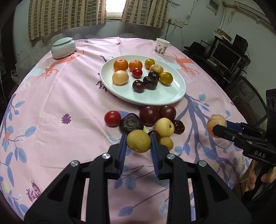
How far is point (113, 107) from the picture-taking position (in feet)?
0.788

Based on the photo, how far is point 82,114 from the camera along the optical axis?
8.31 inches

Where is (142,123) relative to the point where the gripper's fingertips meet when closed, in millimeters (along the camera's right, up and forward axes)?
(8, 8, 73)

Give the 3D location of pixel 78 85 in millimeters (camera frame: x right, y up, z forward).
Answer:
(-170, 67, 266)

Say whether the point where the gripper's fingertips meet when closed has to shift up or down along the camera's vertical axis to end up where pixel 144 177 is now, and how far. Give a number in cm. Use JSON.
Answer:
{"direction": "down", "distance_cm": 7.8}

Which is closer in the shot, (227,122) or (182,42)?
(227,122)

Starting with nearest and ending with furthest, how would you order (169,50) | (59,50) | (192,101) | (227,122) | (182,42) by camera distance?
(227,122), (192,101), (59,50), (169,50), (182,42)

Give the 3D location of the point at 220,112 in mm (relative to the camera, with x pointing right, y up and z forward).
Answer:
(285, -11, 286)

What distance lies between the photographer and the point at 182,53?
56.5cm

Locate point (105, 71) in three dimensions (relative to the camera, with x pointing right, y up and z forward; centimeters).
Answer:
(-9.6, 11.0, 28.6)

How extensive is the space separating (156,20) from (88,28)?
0.710m

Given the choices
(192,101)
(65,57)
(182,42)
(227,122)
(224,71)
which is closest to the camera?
(227,122)

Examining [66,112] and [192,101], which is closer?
[66,112]

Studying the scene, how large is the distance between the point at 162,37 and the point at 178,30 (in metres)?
0.272

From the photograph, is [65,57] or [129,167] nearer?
[129,167]

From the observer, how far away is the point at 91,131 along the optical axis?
19.1 centimetres

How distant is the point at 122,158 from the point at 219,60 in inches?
67.24

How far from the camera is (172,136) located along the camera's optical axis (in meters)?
0.212

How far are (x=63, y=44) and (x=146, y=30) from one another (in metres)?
0.985

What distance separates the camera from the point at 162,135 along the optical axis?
7.47 inches

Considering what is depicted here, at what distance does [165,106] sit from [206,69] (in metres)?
1.098

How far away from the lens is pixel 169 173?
0.216 ft

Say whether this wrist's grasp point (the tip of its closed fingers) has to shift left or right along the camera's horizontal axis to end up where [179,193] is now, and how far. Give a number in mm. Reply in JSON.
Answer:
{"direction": "right", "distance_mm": 24}

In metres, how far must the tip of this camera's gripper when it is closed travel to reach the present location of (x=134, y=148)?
0.023

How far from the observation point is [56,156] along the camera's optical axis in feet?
0.460

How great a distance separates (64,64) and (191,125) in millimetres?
516

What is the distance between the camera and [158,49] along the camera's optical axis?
18.94 inches
